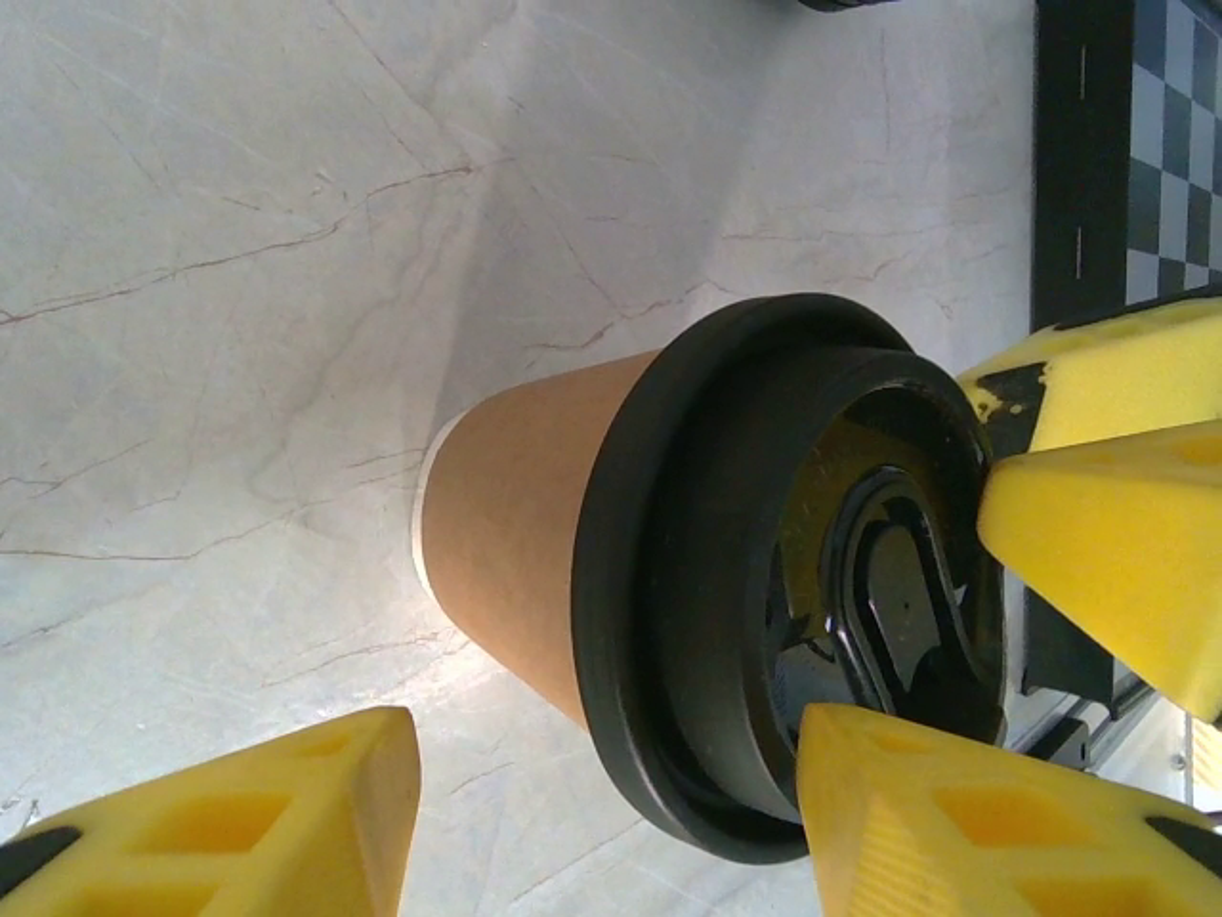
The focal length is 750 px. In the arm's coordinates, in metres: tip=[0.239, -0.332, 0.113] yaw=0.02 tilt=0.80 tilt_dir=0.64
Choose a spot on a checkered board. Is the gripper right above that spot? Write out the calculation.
Checkered board: pixel (1173, 253)
Spot straight below the gripper: (594, 739)
Offset right in the image: about 0.398 m
Offset up in the image: about 0.129 m
Image right, in the arm's axes = (cos(yaw), sin(yaw)) = (cos(0.02), sin(0.02)) = (1.000, 0.020)
Image up, in the arm's axes = (-sin(yaw), cos(yaw)) = (-0.020, 1.000)
Move = offset right * image right + offset up * image up = 0.398 * (1.000, 0.020) + 0.129 * (-0.020, 1.000) = (0.395, 0.137) m
Goal = tip + move = (0.239, -0.332) + (0.395, 0.137) = (0.634, -0.195) m
Distance to move = sqrt(0.395^2 + 0.137^2) = 0.418 m
Lined up (within 0.02 m)? 0.418 >= 0.02, so no
